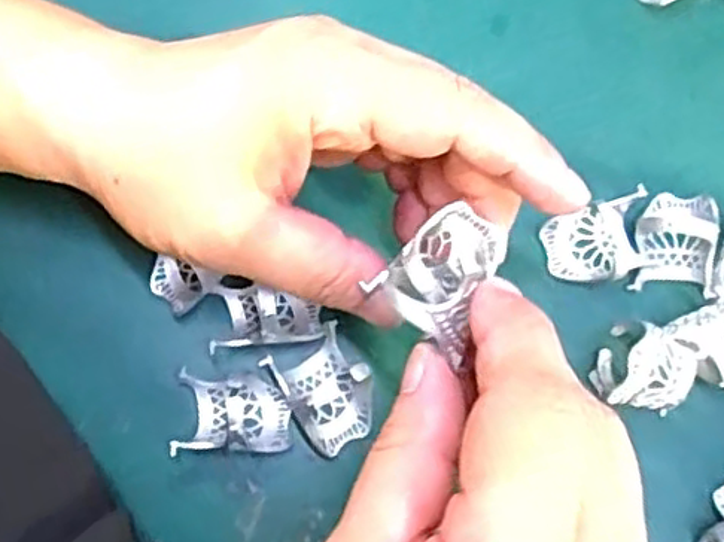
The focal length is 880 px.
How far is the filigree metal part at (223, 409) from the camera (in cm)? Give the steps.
Edge pixels: (169, 442), (291, 442)
Actual span: about 3.6 cm
Apparent span = 291 - 169 = 122 px
Depth = focal length * actual span / apparent span = 880 * 3.6 / 122 = 26.0 cm
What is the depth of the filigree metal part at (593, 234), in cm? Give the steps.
Edge pixels: (549, 274), (641, 184)
Actual span: about 4.1 cm
Apparent span = sqrt((641 - 549)^2 + (274 - 184)^2) = 129 px
Depth = focal length * actual span / apparent span = 880 * 4.1 / 129 = 28.0 cm
